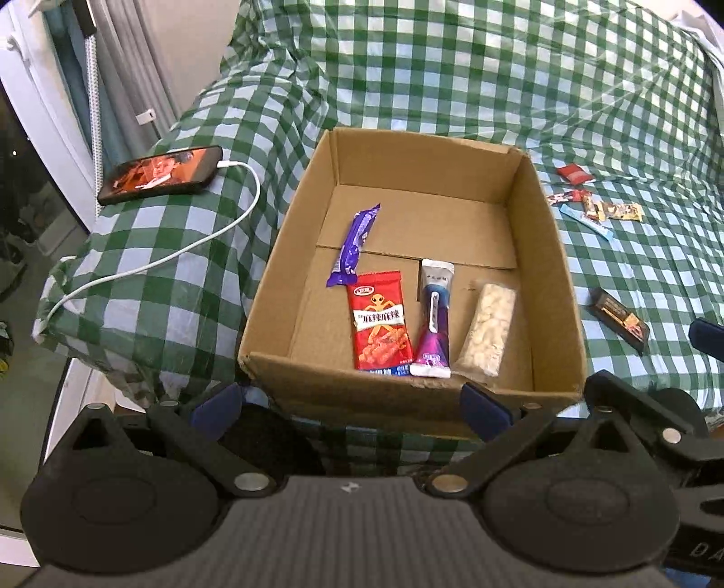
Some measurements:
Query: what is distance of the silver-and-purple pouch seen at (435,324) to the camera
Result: 34 centimetres
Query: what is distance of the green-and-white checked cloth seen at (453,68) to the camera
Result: 55 centimetres
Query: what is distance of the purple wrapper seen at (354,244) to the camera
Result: 39 centimetres
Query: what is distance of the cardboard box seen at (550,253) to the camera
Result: 31 centimetres
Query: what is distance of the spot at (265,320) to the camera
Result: 29 centimetres
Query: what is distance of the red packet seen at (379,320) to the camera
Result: 36 centimetres
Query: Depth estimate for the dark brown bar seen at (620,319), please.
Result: 35 centimetres
